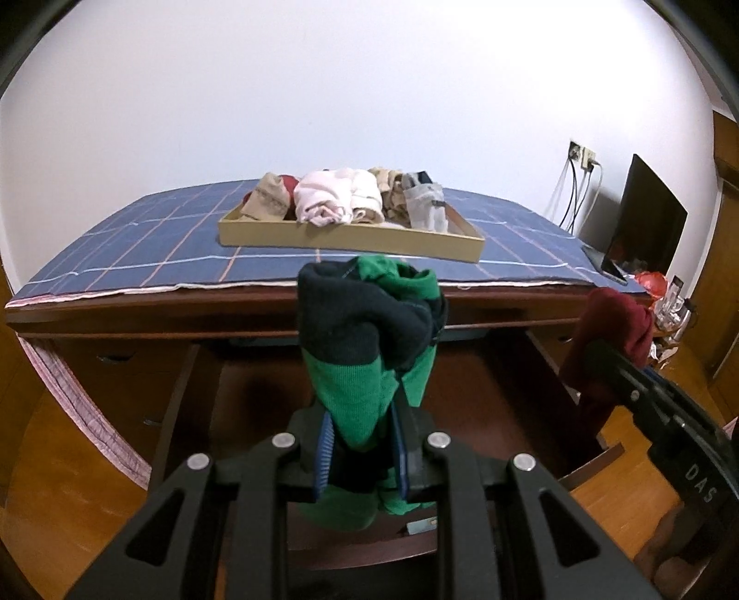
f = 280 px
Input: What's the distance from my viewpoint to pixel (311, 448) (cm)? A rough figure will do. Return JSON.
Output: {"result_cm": 7}
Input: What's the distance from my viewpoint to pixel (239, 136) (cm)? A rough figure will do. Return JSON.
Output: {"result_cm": 62}
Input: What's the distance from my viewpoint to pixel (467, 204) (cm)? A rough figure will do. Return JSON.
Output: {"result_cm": 61}
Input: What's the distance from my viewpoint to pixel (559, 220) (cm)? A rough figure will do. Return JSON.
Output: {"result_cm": 94}
